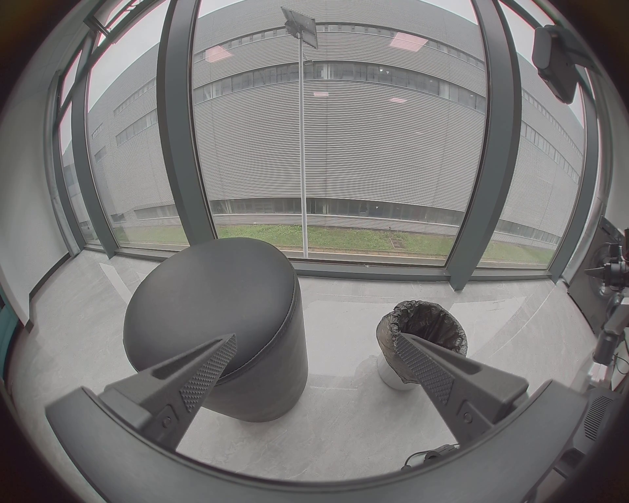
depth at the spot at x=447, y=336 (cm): 40.1
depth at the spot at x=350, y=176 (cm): 70.5
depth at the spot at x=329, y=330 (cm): 65.1
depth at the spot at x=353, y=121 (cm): 57.7
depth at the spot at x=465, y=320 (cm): 62.3
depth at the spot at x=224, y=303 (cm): 21.0
